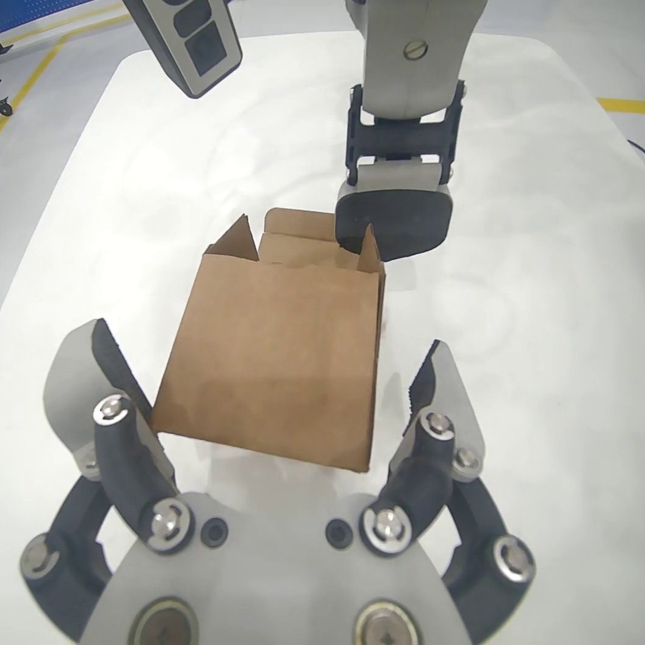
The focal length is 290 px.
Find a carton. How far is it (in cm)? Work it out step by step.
Pixel: (278, 354)
Edges: (184, 310), (378, 350)
Size in the image = √((378 - 184)² + (350 - 310)²) = 198 px
True size ≈ 7.6 cm
Depth = focal length · true size / size in the image = 290 · 7.6 / 198 = 11.1 cm
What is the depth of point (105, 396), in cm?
7.7
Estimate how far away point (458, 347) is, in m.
0.189
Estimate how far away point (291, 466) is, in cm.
16.9
